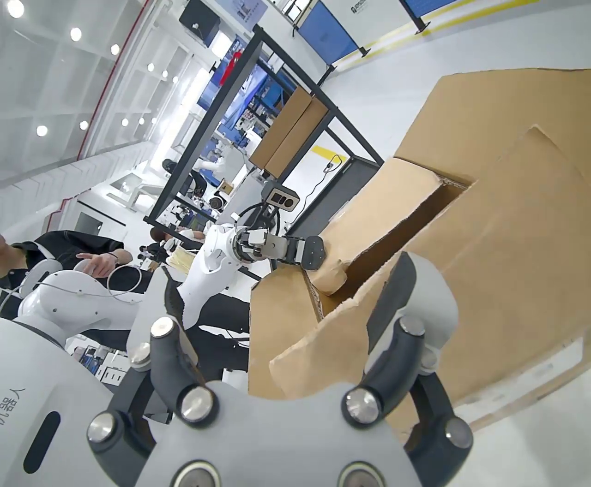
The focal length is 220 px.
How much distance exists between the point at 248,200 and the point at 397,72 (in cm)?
188.2

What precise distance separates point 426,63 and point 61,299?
90.19 inches

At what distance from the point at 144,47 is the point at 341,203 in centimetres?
583.0

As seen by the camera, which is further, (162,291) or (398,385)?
(162,291)

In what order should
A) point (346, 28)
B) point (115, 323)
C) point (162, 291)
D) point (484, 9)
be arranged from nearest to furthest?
point (162, 291)
point (115, 323)
point (484, 9)
point (346, 28)

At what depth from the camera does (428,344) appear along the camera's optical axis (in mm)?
76

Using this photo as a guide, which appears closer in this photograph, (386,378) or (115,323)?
(386,378)

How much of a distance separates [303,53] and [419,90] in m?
2.32

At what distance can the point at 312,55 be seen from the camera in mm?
3046

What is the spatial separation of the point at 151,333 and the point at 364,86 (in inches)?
106.60

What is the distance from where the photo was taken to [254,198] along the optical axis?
2.828 ft

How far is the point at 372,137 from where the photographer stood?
1.63m

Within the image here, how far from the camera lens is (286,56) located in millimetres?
648

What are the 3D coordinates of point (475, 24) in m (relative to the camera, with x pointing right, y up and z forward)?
(1.221, 1.442, 1.329)

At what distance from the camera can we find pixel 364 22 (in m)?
2.12

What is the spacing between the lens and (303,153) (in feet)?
2.64

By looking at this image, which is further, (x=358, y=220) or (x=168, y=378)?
(x=358, y=220)

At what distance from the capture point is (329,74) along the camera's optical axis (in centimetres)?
323.8

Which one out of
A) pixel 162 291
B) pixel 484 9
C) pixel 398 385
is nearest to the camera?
pixel 398 385

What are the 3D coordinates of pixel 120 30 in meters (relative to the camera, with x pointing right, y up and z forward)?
(-3.178, 3.854, 3.710)

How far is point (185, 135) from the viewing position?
399.7 centimetres

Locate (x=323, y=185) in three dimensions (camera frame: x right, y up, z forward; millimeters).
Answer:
(248, 437, 1839)

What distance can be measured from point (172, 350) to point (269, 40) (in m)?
0.83
